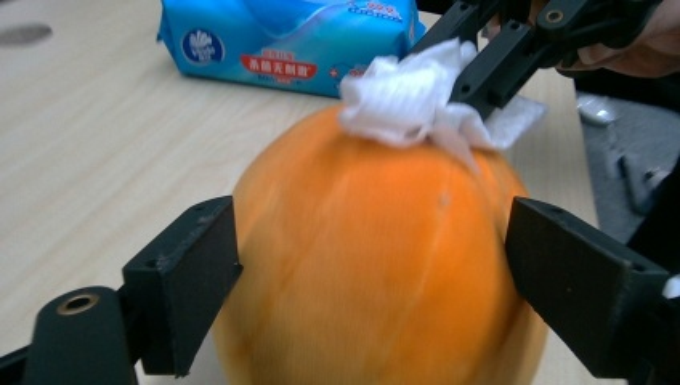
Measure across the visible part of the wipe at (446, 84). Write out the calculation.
True size ~ 3.3 cm
Opposite edges: (432, 142), (457, 40)
Size in the image = sqrt((457 - 432)**2 + (142 - 40)**2) = 105 px
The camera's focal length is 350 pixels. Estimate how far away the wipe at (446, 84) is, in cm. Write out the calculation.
Depth = focal length * true size / size in the image = 350 * 3.3 / 105 = 11.0 cm
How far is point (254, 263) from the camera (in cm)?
9.3
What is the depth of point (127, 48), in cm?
32.8
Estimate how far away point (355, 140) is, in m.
0.11
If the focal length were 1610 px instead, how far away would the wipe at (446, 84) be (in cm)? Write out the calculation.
Depth = focal length * true size / size in the image = 1610 * 3.3 / 105 = 50.6 cm
